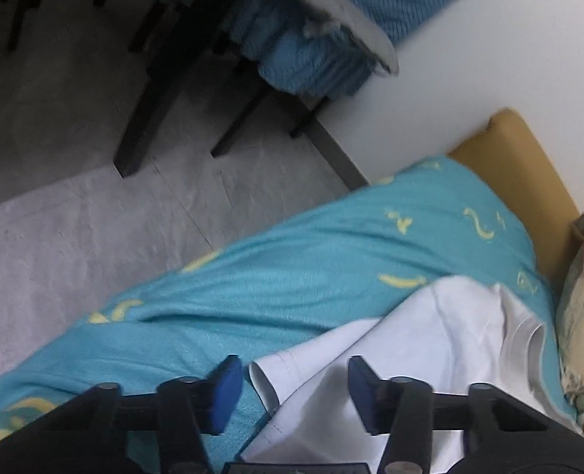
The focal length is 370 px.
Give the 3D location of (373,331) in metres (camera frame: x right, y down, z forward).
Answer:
(0.052, 0.060, 0.225)

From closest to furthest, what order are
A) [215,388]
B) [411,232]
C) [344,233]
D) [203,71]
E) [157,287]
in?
1. [215,388]
2. [157,287]
3. [344,233]
4. [411,232]
5. [203,71]

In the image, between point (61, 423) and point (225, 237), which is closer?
point (61, 423)

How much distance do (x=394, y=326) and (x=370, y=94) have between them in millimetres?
988

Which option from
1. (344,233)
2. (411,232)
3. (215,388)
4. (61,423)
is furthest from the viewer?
(411,232)

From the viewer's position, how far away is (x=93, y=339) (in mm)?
167

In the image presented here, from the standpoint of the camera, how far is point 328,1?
645 mm

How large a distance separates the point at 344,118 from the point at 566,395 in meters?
1.002

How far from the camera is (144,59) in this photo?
0.936 meters

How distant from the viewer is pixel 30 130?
1.999ft

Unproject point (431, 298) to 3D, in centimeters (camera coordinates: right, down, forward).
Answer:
(11.4, 4.8, 28.3)

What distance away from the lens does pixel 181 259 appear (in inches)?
27.38

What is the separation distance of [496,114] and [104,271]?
0.955 m

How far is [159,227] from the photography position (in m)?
0.701

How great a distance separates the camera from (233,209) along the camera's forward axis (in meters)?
0.852

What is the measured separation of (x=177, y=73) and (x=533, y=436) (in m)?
0.630

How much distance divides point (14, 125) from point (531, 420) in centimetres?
87.8

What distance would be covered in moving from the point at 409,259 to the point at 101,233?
0.535m

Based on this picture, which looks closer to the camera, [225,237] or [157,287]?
[157,287]

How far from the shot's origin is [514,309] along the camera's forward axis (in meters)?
0.336

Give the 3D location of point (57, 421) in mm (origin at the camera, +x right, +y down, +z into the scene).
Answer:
(-57, 43, 67)

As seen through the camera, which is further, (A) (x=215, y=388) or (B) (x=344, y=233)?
(B) (x=344, y=233)

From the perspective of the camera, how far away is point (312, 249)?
28.4 cm
